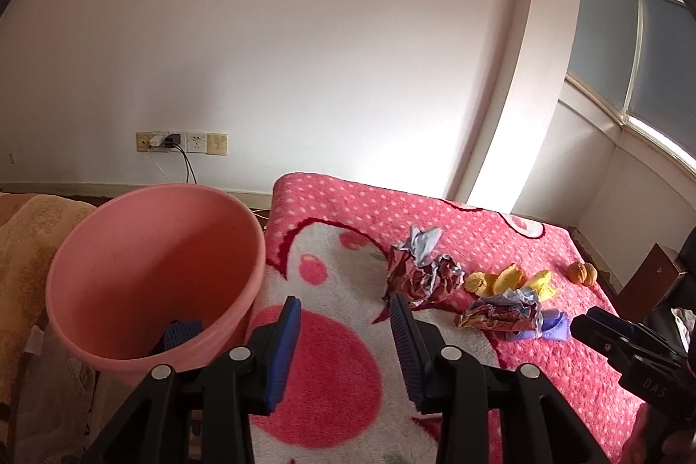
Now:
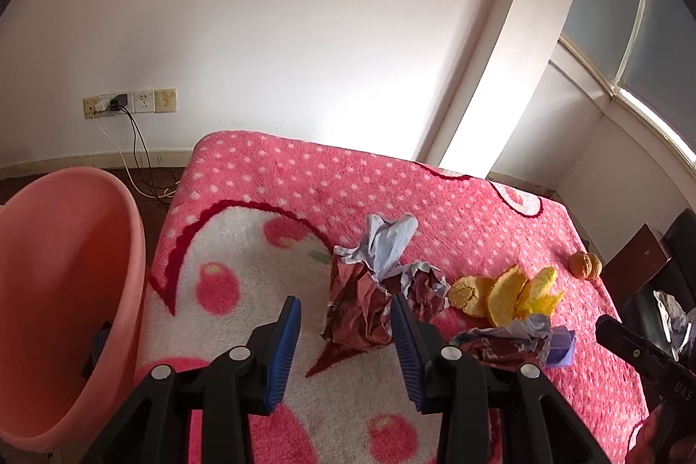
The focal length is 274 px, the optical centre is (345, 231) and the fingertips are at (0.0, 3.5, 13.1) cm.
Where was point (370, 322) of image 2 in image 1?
[414, 285]
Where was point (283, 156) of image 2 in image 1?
[346, 193]
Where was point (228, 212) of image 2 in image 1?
[315, 225]
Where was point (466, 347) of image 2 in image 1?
[476, 309]
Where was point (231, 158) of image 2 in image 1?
[310, 191]
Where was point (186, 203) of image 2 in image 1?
[286, 216]
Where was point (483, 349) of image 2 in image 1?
[488, 311]
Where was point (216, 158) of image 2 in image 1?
[299, 190]
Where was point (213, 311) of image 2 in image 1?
[311, 282]
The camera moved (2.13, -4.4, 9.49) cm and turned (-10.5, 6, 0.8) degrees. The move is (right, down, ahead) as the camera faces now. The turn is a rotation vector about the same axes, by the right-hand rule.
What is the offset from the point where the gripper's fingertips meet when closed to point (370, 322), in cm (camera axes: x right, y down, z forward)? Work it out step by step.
In image 1: (414, 285)
Lens distortion: small
Corrected for the turn = (414, 285) rotated by (10.5, -6, -0.8) degrees = (383, 233)
Disparity in y = 233 - 322 = -89 px
Pixels from centre = 233 - 231 = 2 px
Depth = (focal length * move down - pixels from centre * move ahead) / disparity = (274 * (-4.4) - 2 * 9.49) / (-89) = (-1205.6 - 18.98) / (-89) = -1224.58 / (-89) = 13.8 cm
Right of the camera: about 1.3 cm
Down from the camera: about 4.8 cm
Offset = (right, down, depth) - fingertips = (1.3, 4.8, 13.8) - (0.0, 3.5, 13.1) = (1.3, 1.3, 0.7) cm
Between the fingers? maybe
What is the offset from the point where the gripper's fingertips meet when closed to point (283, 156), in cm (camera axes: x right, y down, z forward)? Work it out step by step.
In image 1: (346, 193)
Lens distortion: too large to triangulate
Depth: about 24.0 cm
Right of the camera: about -5.7 cm
Down from the camera: about -6.8 cm
Offset = (right, down, depth) - fingertips = (-5.7, -6.8, 24.0) - (0.0, 3.5, 13.1) = (-5.7, -10.3, 10.9) cm
Between the fingers? no
